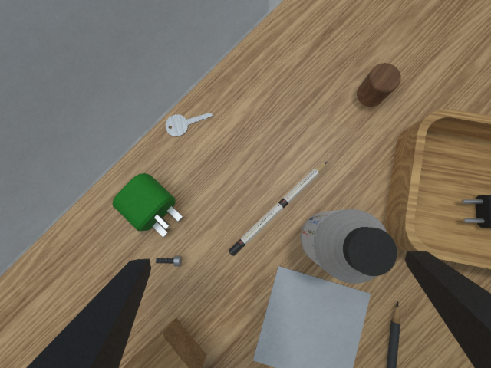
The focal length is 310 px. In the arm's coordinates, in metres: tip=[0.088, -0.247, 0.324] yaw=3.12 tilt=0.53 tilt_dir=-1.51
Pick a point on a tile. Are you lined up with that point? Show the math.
Tile: pixel (311, 323)
Where the gripper would land: (263, 229)
Error right in the image ≈ 0.045 m
Error up in the image ≈ -0.094 m
Image right, in the arm's axes = (cos(yaw), sin(yaw)) = (cos(3.12), sin(3.12)) = (-1.000, 0.022)
Image up, in the arm's axes = (-sin(yaw), cos(yaw)) = (-0.022, -1.000)
Move = error right × image right + error up × image up = 0.045 × (-1.000, 0.022) + (-0.094) × (-0.022, -1.000) = (-0.043, 0.095) m
New position = tip + move = (0.088, -0.247) + (-0.043, 0.095) = (0.045, -0.152) m
Length of the move = √((-0.043)² + 0.095²) = 0.104 m
Lined up (within 0.02 m)? 0.104 ≥ 0.02, so no
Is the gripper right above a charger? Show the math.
Charger: pixel (146, 204)
Where the gripper would land: (263, 229)
Error right in the image ≈ -0.111 m
Error up in the image ≈ 0.028 m
Image right, in the arm's axes = (cos(yaw), sin(yaw)) = (cos(3.12), sin(3.12)) = (-1.000, 0.022)
Image up, in the arm's axes = (-sin(yaw), cos(yaw)) = (-0.022, -1.000)
Move = error right × image right + error up × image up = -0.111 × (-1.000, 0.022) + 0.028 × (-0.022, -1.000) = (0.110, -0.030) m
New position = tip + move = (0.088, -0.247) + (0.110, -0.030) = (0.198, -0.277) m
Length of the move = √(0.110² + (-0.030)²) = 0.114 m
Lined up (within 0.02 m)? 0.114 ≥ 0.02, so no
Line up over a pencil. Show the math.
Pencil: pixel (275, 210)
Where the gripper would land: (263, 229)
Error right in the image ≈ 0.014 m
Error up in the image ≈ 0.019 m
Image right, in the arm's axes = (cos(yaw), sin(yaw)) = (cos(3.12), sin(3.12)) = (-1.000, 0.022)
Image up, in the arm's axes = (-sin(yaw), cos(yaw)) = (-0.022, -1.000)
Move = error right × image right + error up × image up = 0.014 × (-1.000, 0.022) + 0.019 × (-0.022, -1.000) = (-0.014, -0.019) m
New position = tip + move = (0.088, -0.247) + (-0.014, -0.019) = (0.074, -0.266) m
Length of the move = √((-0.014)² + (-0.019)²) = 0.024 m
Lined up before the move (within 0.02 m)? 0.024 ≥ 0.02, so no
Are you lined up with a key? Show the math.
Key: pixel (182, 123)
Where the gripper would land: (263, 229)
Error right in the image ≈ -0.085 m
Error up in the image ≈ 0.117 m
Image right, in the arm's axes = (cos(yaw), sin(yaw)) = (cos(3.12), sin(3.12)) = (-1.000, 0.022)
Image up, in the arm's axes = (-sin(yaw), cos(yaw)) = (-0.022, -1.000)
Move = error right × image right + error up × image up = -0.085 × (-1.000, 0.022) + 0.117 × (-0.022, -1.000) = (0.082, -0.119) m
New position = tip + move = (0.088, -0.247) + (0.082, -0.119) = (0.170, -0.366) m
Length of the move = √(0.082² + (-0.119)²) = 0.145 m
Lined up (within 0.02 m)? 0.145 ≥ 0.02, so no
